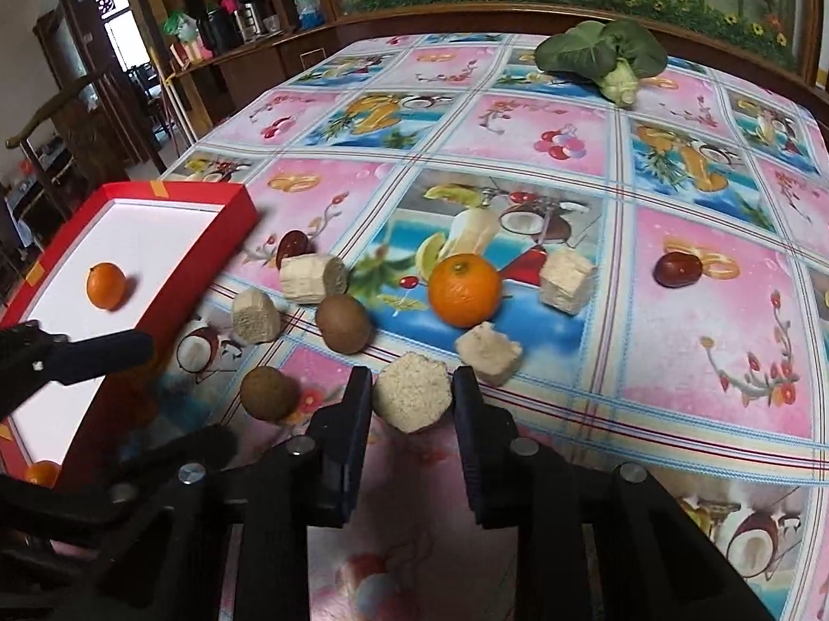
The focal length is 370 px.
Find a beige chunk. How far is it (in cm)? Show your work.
Position in the image: (412, 400)
Opposite edges: (400, 431), (425, 356)
Size in the image = √((425 - 400)² + (431 - 356)²) = 79 px
Actual size ≈ 2.6 cm
Depth = focal length × actual size / size in the image = 370 × 2.6 / 79 = 12.2 cm
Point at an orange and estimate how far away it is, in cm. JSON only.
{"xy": [464, 289], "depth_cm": 14.4}
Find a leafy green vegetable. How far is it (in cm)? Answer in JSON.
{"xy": [602, 51], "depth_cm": 26.1}
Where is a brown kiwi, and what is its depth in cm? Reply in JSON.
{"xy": [269, 393], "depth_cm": 13.5}
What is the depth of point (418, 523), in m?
0.110
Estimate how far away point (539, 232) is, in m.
0.189
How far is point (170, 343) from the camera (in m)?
0.182
